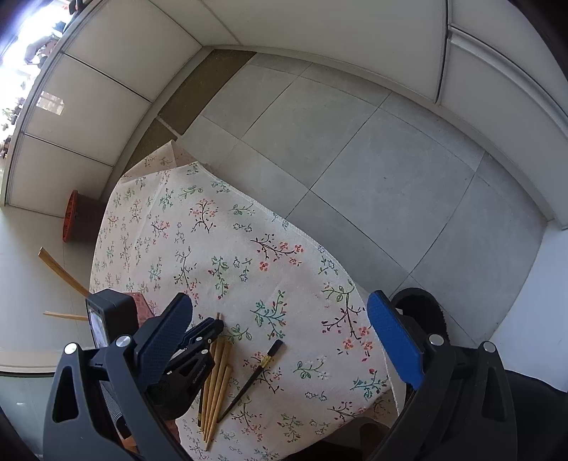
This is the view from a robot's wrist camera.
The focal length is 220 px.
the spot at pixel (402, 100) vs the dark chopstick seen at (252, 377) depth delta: 8.6 in
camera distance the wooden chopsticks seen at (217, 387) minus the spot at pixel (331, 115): -11.0 in
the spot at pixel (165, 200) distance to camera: 13.2 in
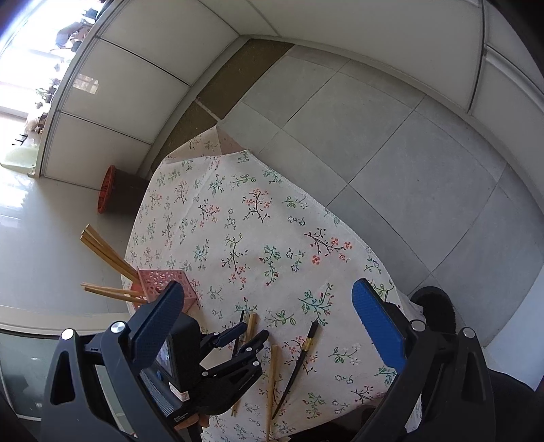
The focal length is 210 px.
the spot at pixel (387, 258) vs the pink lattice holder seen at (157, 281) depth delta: 4.2 in
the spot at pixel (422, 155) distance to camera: 15.4 in
